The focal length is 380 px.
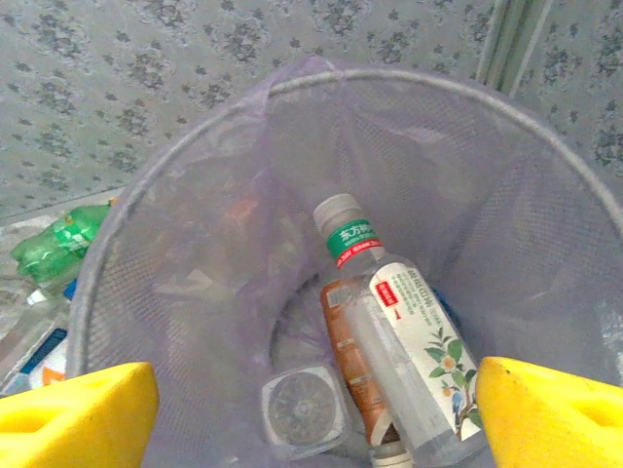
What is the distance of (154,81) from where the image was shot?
0.449 meters

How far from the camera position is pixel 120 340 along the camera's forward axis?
217 mm

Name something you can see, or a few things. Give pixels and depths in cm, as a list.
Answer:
- white-labelled bottle [409,341]: 25.0 cm
- bin [195,224]: 24.1 cm

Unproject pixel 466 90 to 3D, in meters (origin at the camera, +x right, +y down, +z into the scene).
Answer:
(0.090, -0.084, 0.220)

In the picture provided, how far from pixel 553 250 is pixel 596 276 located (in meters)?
0.030

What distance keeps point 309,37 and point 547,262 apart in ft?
1.154

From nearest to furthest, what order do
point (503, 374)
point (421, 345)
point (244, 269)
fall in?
point (503, 374) → point (421, 345) → point (244, 269)

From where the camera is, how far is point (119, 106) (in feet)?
1.545

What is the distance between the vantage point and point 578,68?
38.3 centimetres

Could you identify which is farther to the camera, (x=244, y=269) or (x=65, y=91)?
(x=65, y=91)

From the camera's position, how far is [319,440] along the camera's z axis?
23.4 cm

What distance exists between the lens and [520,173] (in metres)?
0.223

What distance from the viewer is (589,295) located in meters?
0.194

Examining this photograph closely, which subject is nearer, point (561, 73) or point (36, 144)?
point (561, 73)

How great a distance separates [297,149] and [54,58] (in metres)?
0.332

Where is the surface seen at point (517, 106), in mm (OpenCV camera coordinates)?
(114, -71, 209)

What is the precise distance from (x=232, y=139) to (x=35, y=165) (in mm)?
472

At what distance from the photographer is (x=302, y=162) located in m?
0.261
